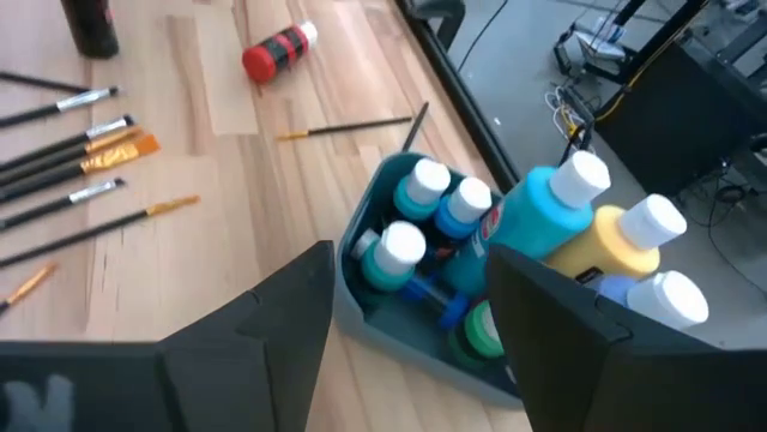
remaining TCP advance to the brush at <163, 208>:
185 mm.
the white cap at <579, 180> horizontal offset from tool tip:
102 mm right.
TCP approach distance the white cap at <579, 180>:
117 mm.
